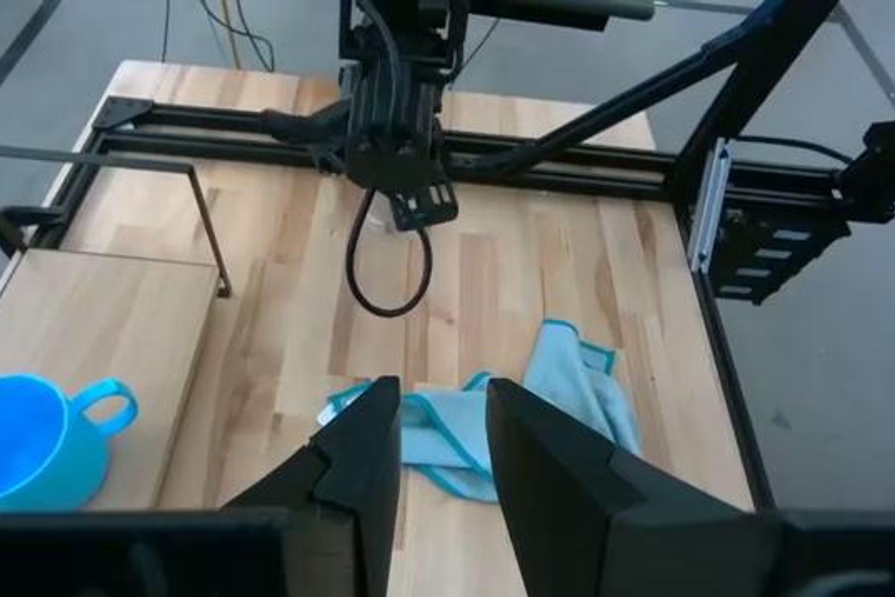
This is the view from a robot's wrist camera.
Alignment to the bright blue cup, two components please: lateral and vertical. Report lengths in cm.
Answer: Left by 30.4 cm / down by 19.5 cm
How far are the pincers' tips from the handle at x=109, y=389 (cm)?
Answer: 36.8 cm
What forward distance along the gripper's pointing direction separates the fingertips from the bright blue cup (cm)?
Answer: 24.9 cm
